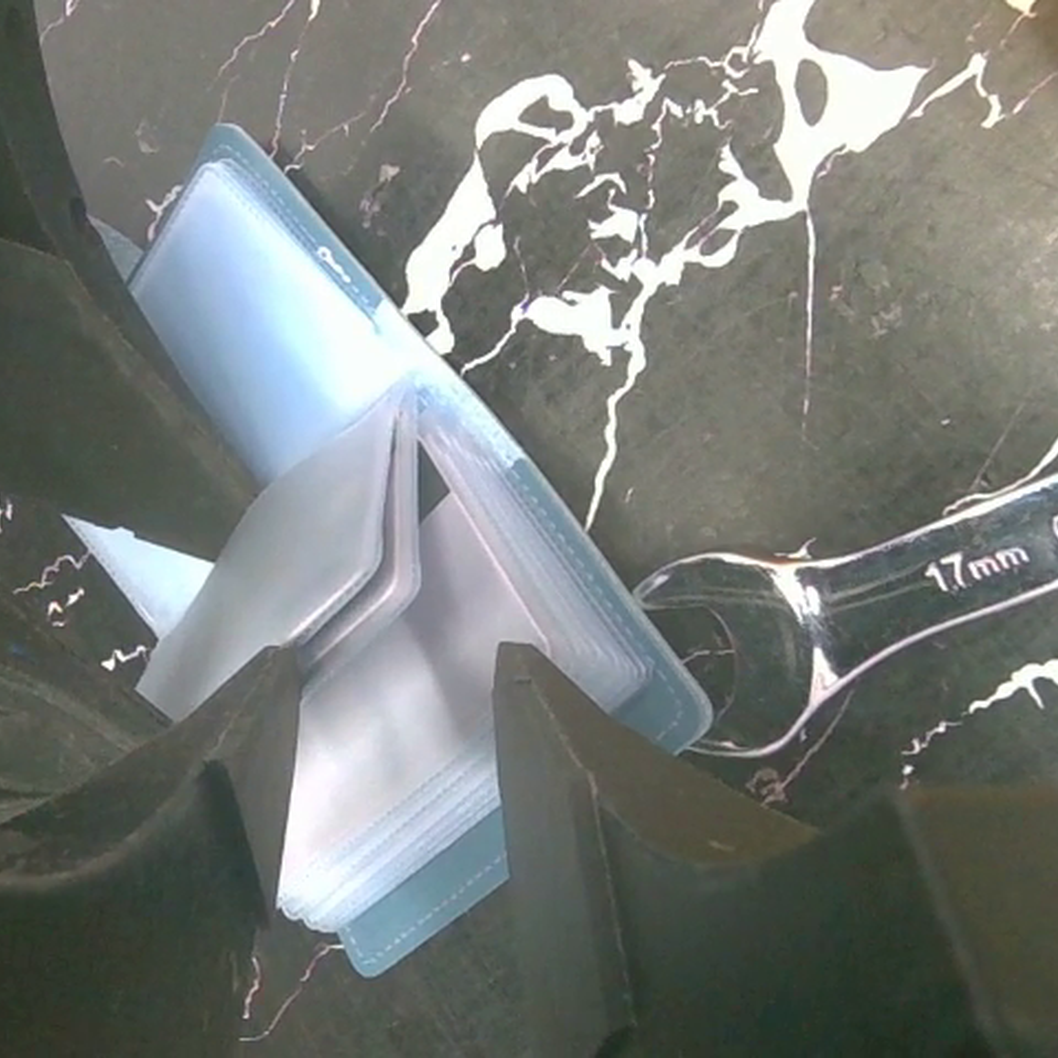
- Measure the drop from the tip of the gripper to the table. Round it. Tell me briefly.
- The tips are 2 inches up.
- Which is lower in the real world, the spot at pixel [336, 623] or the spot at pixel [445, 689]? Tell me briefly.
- It's the spot at pixel [445, 689].
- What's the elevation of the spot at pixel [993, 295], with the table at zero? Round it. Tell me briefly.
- Its height is 0 inches.
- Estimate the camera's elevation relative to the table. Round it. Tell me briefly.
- It's 6 inches up.
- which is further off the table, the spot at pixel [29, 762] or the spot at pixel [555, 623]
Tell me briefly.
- The spot at pixel [29, 762] is higher.
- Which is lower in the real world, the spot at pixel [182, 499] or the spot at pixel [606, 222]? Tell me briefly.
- The spot at pixel [606, 222] is lower.
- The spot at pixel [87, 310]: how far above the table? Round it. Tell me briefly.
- It's 2 inches up.
